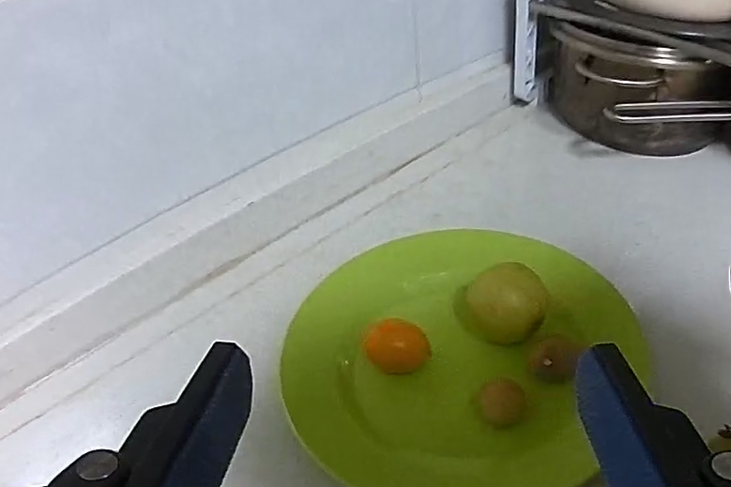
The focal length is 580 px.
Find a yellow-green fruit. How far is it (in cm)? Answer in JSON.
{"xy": [506, 296], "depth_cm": 33.4}
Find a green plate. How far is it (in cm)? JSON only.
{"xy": [407, 440], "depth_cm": 30.0}
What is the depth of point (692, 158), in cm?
52.9
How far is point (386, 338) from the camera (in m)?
0.33
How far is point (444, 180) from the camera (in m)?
0.52
